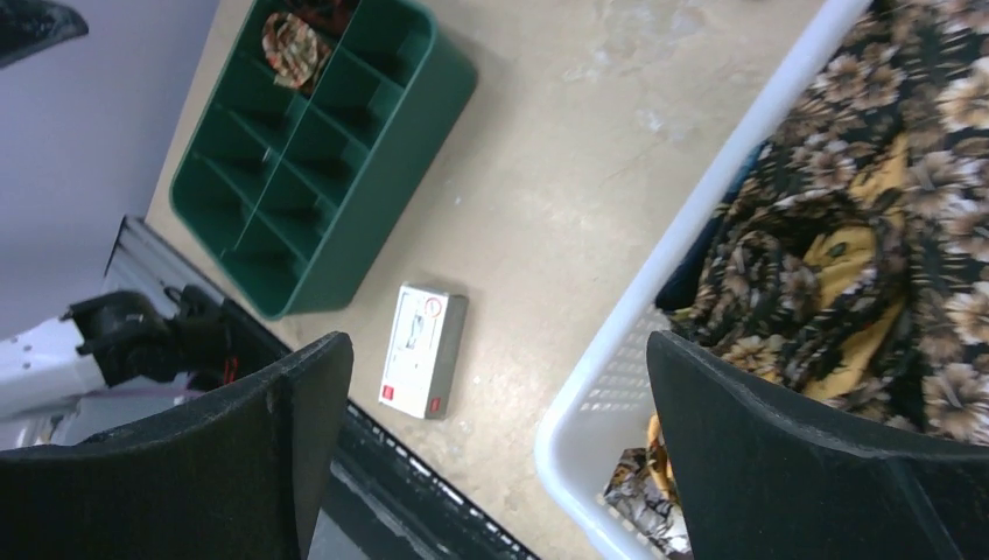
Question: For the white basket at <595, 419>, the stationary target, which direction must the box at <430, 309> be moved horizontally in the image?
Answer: right

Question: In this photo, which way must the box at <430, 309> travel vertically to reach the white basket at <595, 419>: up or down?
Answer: down

